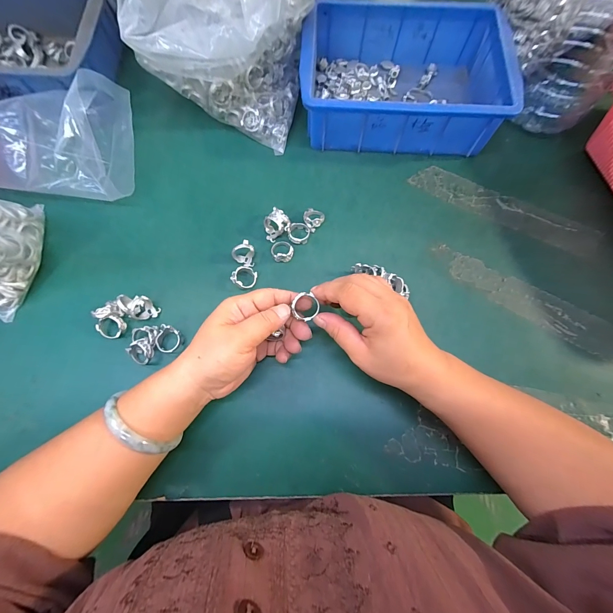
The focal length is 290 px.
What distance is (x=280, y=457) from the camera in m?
0.281

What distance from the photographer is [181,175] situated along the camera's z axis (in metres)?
0.380

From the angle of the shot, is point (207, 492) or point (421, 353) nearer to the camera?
point (421, 353)

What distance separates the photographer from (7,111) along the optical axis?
1.080ft

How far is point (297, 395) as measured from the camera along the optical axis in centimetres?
29.8

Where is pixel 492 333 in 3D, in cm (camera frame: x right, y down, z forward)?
(20.1, 3.0, 31.7)

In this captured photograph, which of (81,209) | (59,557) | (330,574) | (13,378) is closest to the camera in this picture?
(330,574)

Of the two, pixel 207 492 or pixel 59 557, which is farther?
pixel 207 492

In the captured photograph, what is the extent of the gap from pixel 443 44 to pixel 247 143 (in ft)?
0.982

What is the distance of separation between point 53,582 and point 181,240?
30.5 cm

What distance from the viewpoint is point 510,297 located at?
32.7 cm

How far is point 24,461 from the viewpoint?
22.6 centimetres

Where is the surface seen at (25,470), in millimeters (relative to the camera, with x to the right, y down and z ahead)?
(-211, 123, 220)

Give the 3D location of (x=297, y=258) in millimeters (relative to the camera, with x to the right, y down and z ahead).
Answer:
(-11, -56, 341)

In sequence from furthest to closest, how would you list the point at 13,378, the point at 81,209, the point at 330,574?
the point at 81,209, the point at 13,378, the point at 330,574

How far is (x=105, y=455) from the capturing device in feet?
0.720

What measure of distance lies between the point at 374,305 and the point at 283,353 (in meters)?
0.097

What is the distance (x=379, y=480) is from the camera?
27.3 cm

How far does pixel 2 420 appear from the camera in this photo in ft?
0.930

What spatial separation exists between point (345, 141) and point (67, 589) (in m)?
0.495

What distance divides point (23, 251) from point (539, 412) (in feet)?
1.618

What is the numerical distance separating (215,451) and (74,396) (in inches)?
5.96

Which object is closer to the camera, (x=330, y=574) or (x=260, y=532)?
(x=330, y=574)
